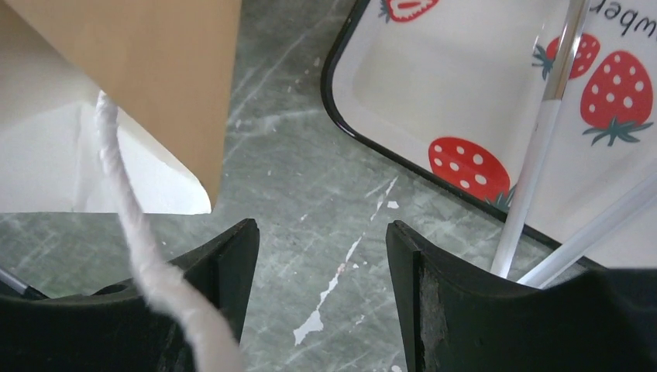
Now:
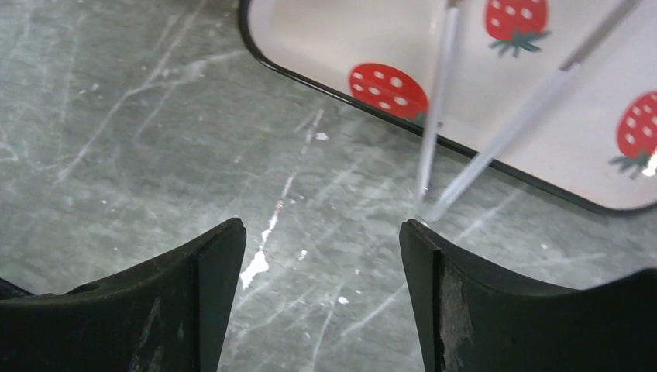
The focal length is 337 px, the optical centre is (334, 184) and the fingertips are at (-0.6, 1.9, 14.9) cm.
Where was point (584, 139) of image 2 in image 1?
out of view
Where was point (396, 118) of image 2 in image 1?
[475, 198]
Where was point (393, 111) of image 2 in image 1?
[472, 190]
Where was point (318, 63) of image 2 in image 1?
[397, 132]
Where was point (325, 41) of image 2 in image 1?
[407, 110]
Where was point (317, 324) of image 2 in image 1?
out of view
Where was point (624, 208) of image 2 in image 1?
out of view
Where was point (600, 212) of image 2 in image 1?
out of view
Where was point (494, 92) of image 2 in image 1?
[583, 181]
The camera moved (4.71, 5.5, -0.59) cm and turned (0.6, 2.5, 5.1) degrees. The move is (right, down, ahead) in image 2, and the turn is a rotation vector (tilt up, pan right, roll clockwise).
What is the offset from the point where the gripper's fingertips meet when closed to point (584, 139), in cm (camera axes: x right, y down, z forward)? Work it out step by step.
Same point in image 1: out of view, so can't triangulate
Estimated depth ≈ 25.6 cm
Right of the camera ≈ 19.2 cm
Down from the camera ≈ -3.5 cm
From the fingertips = (right, down, depth) - fingertips = (19.2, -3.5, 25.6) - (-0.6, 1.9, 14.9) = (19.8, -5.4, 10.7) cm
Between the fingers? no
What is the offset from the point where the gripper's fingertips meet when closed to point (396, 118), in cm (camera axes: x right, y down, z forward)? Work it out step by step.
Same point in image 1: (475, 198)
Lens distortion: small
Without the rotation = (475, 198) rotated by (-0.6, -2.5, -5.1) degrees = (459, 190)
Parallax in y = 190 - 118 = 72 px
Pixels from centre = 190 - 184 = 6 px
Depth = (focal length · move down - pixels from centre · move ahead) / parallax = (337 · 5.5 - 6 · (-0.59)) / 72 = (1853.5 - (-3.54)) / 72 = 1857.04 / 72 = 25.8 cm
Right of the camera = (x - centre x) · depth / focal length = (396 - 334) · 25.8 / 337 = 4.7 cm
Down from the camera = (y - centre y) · depth / focal length = (118 - 184) · 25.8 / 337 = -5.1 cm
From the fingertips = (right, down, depth) - fingertips = (4.7, -5.1, 25.8) - (-0.6, 1.9, 14.9) = (5.3, -7.0, 10.9) cm
Between the fingers? no
